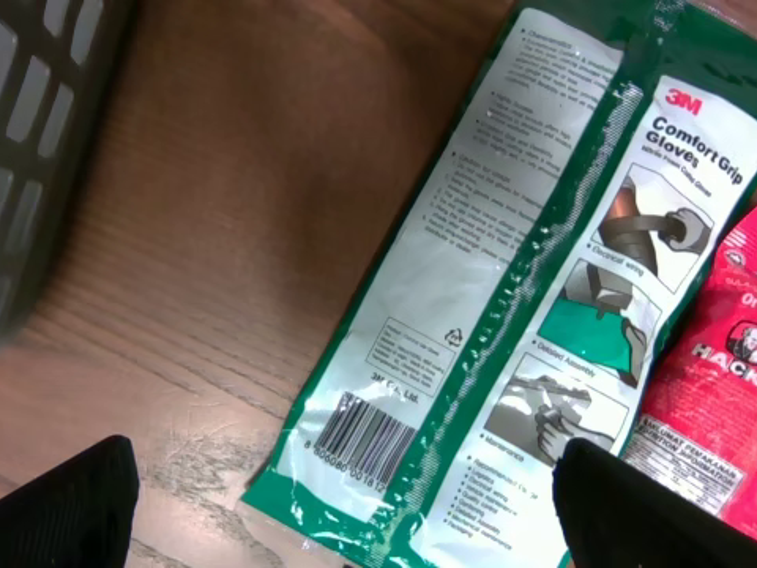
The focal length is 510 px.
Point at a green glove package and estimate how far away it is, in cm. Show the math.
Location: (631, 109)
Edges: (404, 216), (655, 355)
Span in the image = sqrt((655 - 404)^2 + (355 - 216)^2) = 287 px
Actual span: about 12.6 cm
Distance from the camera = focal length * actual span / span in the image = 510 * 12.6 / 287 = 22.4 cm
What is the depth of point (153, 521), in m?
0.231
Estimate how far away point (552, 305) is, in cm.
22.1
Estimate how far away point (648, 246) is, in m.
0.220
